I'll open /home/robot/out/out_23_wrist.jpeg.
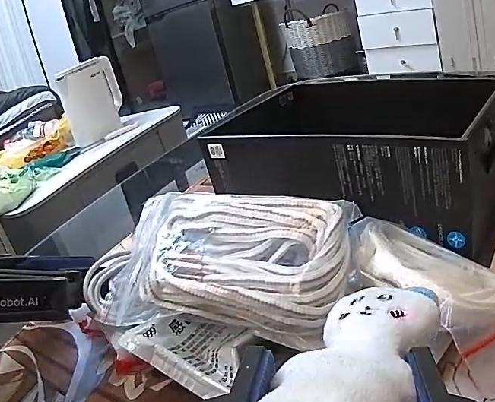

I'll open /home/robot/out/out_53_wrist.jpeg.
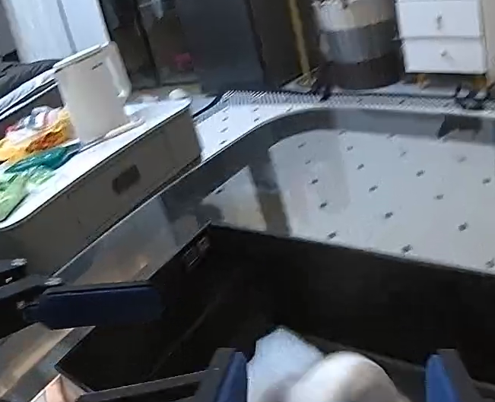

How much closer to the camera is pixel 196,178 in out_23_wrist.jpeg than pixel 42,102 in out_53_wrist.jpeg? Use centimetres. 128.4 cm
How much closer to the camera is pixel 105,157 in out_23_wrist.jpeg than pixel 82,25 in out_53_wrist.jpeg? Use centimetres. 203.3 cm
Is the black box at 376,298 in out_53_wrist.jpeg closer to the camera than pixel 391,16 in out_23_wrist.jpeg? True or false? true
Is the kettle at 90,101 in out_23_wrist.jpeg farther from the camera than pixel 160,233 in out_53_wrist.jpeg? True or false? true
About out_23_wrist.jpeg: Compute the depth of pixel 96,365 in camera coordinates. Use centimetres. 24.3 cm
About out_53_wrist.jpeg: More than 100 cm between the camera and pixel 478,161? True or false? false
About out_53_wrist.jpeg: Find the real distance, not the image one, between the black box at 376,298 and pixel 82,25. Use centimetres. 347.5 cm
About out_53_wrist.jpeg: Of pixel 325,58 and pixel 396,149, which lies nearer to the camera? pixel 396,149
